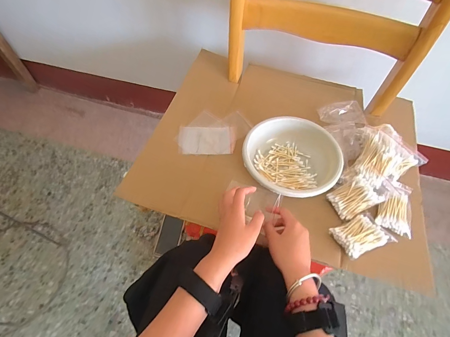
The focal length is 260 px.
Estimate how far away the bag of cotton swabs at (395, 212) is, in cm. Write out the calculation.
Edge pixels: (397, 181), (397, 234)
Physical size ≈ 10.2 cm
Size in the image = 234 − 181 = 53 px
Depth = focal length × physical size ÷ size in the image = 260 × 10.2 ÷ 53 = 50.0 cm
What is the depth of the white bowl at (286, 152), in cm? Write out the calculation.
Edge pixels: (242, 158), (343, 158)
Physical size ≈ 20.7 cm
Size in the image = 343 − 242 = 101 px
Depth = focal length × physical size ÷ size in the image = 260 × 20.7 ÷ 101 = 53.3 cm
